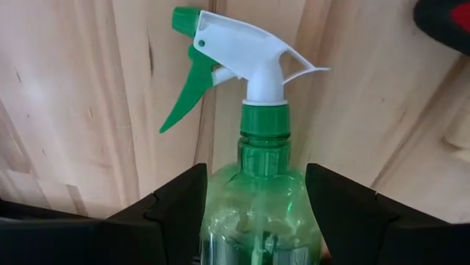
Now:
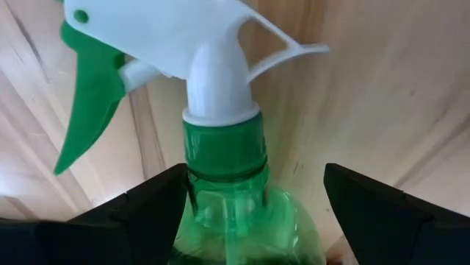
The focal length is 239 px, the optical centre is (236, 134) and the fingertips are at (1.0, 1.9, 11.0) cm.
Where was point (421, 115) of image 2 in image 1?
[388, 116]
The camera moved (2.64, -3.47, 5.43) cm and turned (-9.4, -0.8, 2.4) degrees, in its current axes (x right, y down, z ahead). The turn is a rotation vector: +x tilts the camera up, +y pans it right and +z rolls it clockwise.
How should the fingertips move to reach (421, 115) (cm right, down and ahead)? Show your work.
Same point in image 1: (388, 116)
Lens distortion: small
With the camera's turn undone = (388, 116) rotated by (9.4, 0.8, -2.4) degrees = (395, 69)
Disparity in y = 69 - 115 = -46 px
Pixels from centre = 69 - 134 = -65 px
Depth = (focal length * move down - pixels from centre * move ahead) / disparity = (239 * (-3.47) - (-65) * 5.43) / (-46) = (-829.33 - (-352.95)) / (-46) = -476.38 / (-46) = 10.4 cm
Right of the camera = (x - centre x) * depth / focal length = (421 - 236) * 10.4 / 239 = 8.1 cm
Down from the camera = (y - centre y) * depth / focal length = (115 - 134) * 10.4 / 239 = -0.8 cm
From the fingertips = (right, down, depth) - fingertips = (8.1, -0.8, 10.4) - (1.0, 1.9, 11.0) = (7.1, -2.7, -0.6) cm
Is that point where the fingertips would close? no
